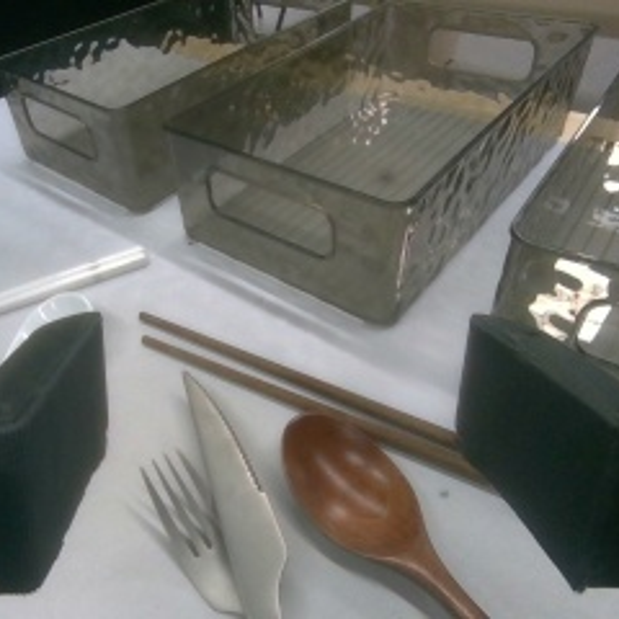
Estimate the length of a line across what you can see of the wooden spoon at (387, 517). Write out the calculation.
True size ≈ 3.3 cm
Endpoints: (347, 550), (416, 495)
Apparent size = √((416 - 347)² + (550 - 495)²) = 88 px
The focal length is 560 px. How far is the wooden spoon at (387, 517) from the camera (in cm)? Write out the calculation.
Distance = focal length × true size / apparent size = 560 × 3.3 / 88 = 21.0 cm
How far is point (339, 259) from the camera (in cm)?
27.9
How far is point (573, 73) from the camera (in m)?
0.362
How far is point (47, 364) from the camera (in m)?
0.079
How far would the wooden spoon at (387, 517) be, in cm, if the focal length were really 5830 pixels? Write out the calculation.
Distance = focal length × true size / apparent size = 5830 × 3.3 / 88 = 218.6 cm
